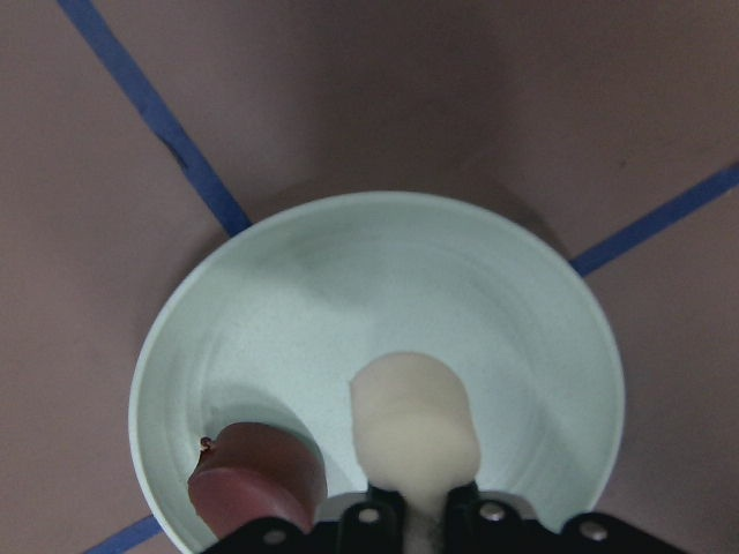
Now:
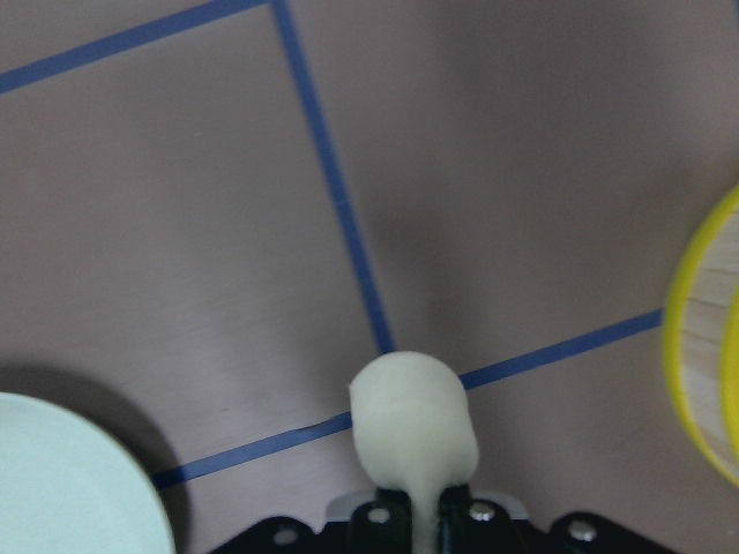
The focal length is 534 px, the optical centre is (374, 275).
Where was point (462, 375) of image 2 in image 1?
out of view
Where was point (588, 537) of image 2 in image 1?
on the gripper
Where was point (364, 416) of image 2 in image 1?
moved
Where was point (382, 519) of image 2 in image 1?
on the gripper
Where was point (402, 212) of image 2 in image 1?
out of view
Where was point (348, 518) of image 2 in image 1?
on the gripper
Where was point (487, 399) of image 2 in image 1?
out of view
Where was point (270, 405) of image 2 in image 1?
out of view
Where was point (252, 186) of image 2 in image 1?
out of view
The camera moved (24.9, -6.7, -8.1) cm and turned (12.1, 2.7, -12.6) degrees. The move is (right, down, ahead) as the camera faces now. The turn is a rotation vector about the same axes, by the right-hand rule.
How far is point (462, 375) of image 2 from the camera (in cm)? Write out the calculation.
Same point in image 1: out of view, so can't triangulate
Estimated depth ≈ 30.8 cm
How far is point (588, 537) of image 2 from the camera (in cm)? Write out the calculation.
Same point in image 1: it moves with the camera, so can't triangulate
Estimated depth ≈ 10.3 cm
